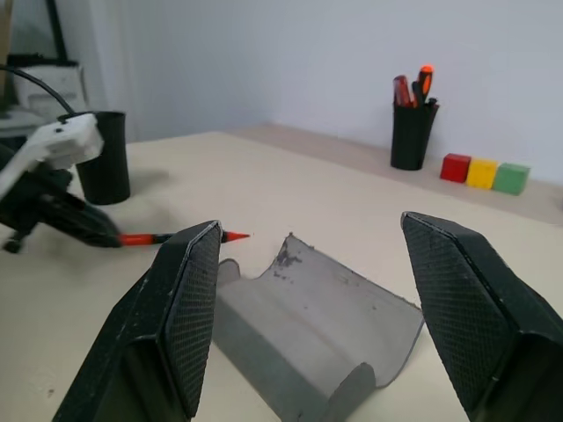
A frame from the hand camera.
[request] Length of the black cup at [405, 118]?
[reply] 11.3 centimeters
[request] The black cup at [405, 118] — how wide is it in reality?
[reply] 6.0 centimeters
